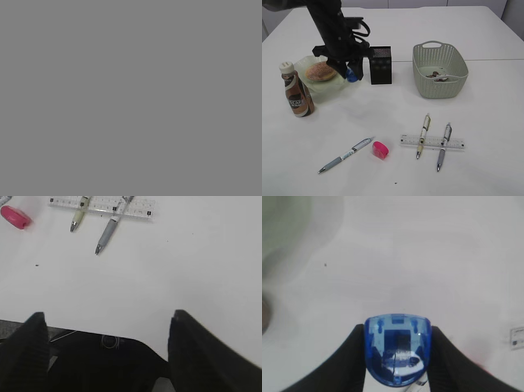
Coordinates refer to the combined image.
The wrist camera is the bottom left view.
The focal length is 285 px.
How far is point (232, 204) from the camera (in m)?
0.371
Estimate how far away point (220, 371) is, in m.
0.075
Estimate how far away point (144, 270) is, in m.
0.393
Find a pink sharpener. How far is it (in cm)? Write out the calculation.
Location: (15, 217)
Endpoints: (2, 206), (27, 226)
Size in pixels = √((27 - 2)² + (226 - 206)²) = 32 px
Physical size ≈ 4.7 cm
Distance = focal length × physical size / size in pixels = 285 × 4.7 / 32 = 41.9 cm
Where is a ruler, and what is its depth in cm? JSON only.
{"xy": [104, 203], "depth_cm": 41.4}
